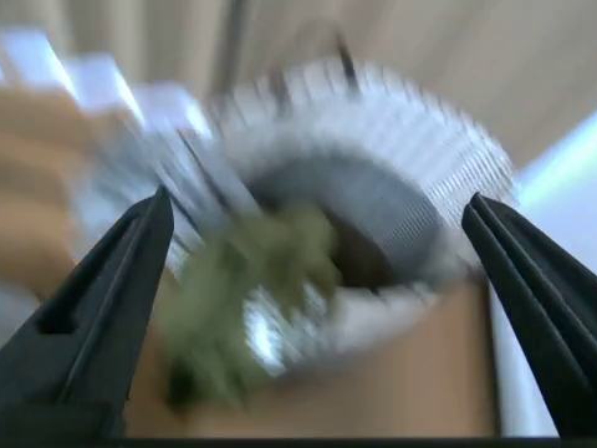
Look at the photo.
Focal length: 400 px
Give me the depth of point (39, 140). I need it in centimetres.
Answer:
84.5 cm
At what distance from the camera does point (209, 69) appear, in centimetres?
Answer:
90.4 cm
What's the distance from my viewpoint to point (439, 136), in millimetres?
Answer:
640 mm
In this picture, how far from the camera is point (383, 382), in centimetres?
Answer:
79.2 cm
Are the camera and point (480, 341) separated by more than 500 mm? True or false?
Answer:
true
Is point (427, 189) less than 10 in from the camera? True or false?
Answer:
false
